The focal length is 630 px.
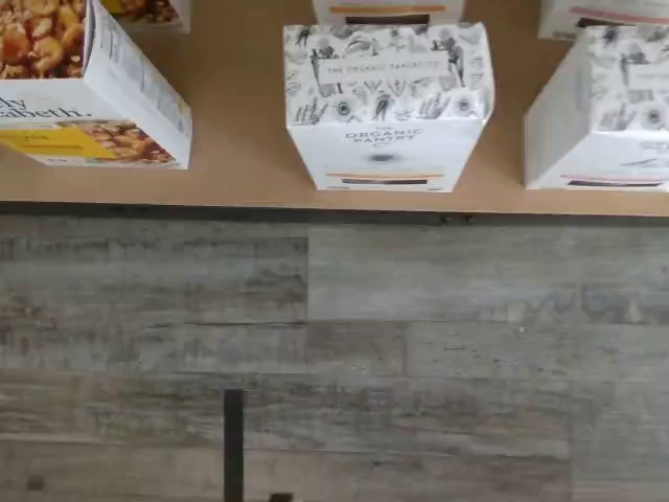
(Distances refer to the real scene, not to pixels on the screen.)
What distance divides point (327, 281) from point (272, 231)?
0.076 meters

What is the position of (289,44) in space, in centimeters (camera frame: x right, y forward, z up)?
(-3.3, 38.3, 13.2)

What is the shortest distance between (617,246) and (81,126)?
1.579ft

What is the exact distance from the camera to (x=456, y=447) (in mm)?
595

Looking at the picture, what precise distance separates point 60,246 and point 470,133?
45.0 centimetres

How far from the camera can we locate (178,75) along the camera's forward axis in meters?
0.578

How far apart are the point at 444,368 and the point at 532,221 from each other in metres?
0.166

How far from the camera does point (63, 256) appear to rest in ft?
2.117

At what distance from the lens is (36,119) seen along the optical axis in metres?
0.437

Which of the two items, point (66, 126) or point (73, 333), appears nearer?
point (66, 126)

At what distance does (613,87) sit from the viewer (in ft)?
1.220

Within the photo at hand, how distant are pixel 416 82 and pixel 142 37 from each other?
0.328 meters

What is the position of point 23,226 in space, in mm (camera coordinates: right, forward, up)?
(-329, 652, 37)

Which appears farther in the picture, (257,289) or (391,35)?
(257,289)

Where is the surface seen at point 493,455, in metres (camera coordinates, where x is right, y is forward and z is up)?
(0.140, 0.591, -0.180)

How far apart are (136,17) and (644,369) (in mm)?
558

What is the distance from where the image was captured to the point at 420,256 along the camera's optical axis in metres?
0.619

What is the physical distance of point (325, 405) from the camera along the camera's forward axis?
23.94 inches

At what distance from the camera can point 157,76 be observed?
48.3 cm

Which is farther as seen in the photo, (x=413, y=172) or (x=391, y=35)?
(x=413, y=172)

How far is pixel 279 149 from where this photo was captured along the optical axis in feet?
1.853

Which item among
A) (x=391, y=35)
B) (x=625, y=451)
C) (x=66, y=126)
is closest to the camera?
(x=391, y=35)

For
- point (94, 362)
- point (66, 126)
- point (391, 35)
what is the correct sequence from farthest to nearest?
1. point (94, 362)
2. point (66, 126)
3. point (391, 35)
